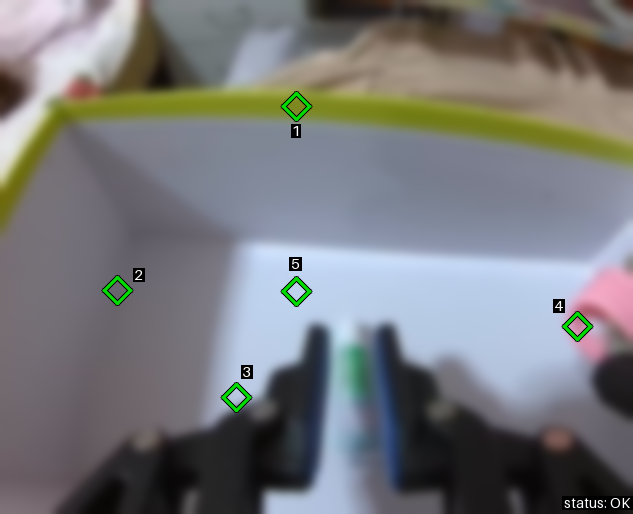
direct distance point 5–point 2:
9.7 cm
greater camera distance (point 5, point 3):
Point 5
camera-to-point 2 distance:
18.2 cm
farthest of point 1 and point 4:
Point 1
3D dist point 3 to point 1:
12.1 cm
